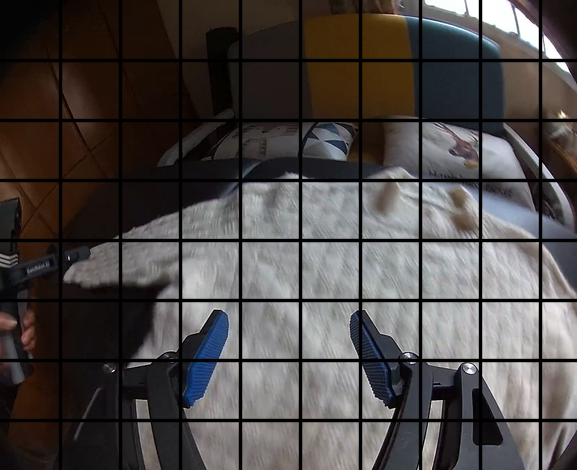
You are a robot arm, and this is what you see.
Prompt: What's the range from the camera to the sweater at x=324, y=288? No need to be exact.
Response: 7 inches

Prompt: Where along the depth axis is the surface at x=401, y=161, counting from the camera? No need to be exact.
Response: 20 inches

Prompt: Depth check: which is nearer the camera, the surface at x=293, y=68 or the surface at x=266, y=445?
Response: The surface at x=266, y=445

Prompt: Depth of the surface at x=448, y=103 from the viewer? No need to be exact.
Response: 18 inches

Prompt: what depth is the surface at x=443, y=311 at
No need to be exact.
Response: 5 inches

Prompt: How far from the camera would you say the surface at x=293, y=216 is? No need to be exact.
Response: 9 inches

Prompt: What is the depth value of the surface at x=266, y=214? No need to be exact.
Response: 10 inches

